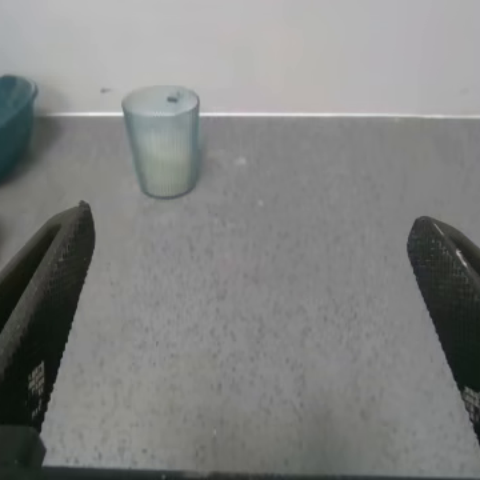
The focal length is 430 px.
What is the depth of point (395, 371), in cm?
34.9
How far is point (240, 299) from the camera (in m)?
0.405
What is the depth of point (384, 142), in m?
0.623
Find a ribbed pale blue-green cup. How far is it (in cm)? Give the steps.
Pixel: (171, 171)
Opposite edges: (161, 86), (161, 198)
Span in the image = 198 - 86 = 112 px
Actual span: about 12.9 cm
Depth = focal length * actual span / span in the image = 430 * 12.9 / 112 = 49.5 cm
